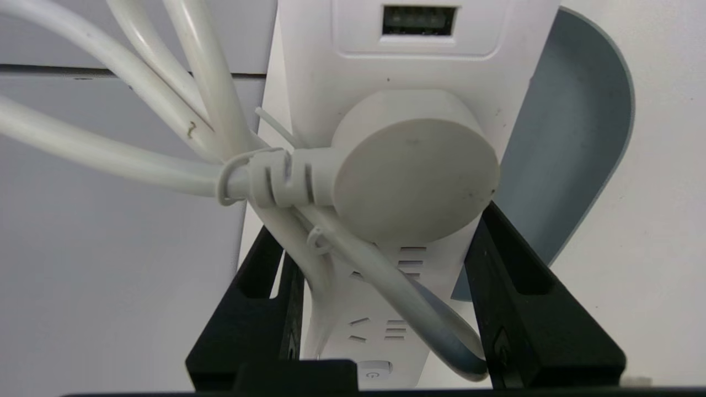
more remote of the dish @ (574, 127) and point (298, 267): The dish @ (574, 127)
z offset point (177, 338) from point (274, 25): 2.2 inches
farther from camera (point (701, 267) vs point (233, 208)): Point (233, 208)
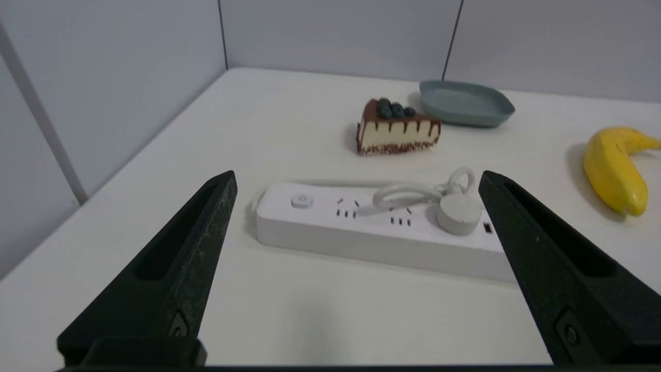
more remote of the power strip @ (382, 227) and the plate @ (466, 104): The plate
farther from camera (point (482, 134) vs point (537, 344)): Point (482, 134)
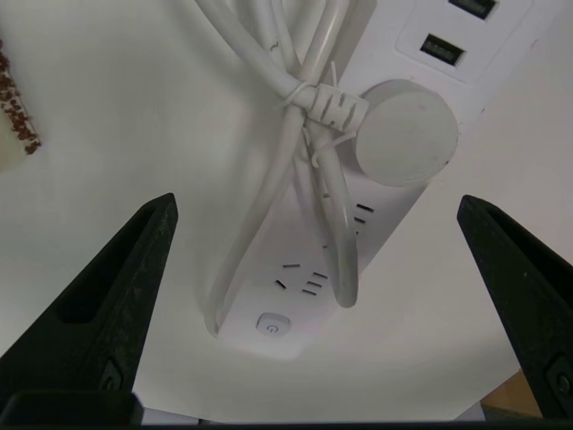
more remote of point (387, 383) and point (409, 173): Point (387, 383)
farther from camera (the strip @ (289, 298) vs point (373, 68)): The strip @ (289, 298)
